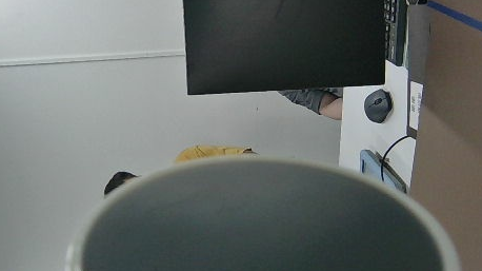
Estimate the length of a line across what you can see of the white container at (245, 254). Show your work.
Actual size: about 9.3 cm
Edge pixels: (68, 254), (455, 254)
Apparent size = 455 - 68 = 387 px
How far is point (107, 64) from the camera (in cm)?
266.1
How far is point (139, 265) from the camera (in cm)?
13.1
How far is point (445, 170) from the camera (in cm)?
66.2
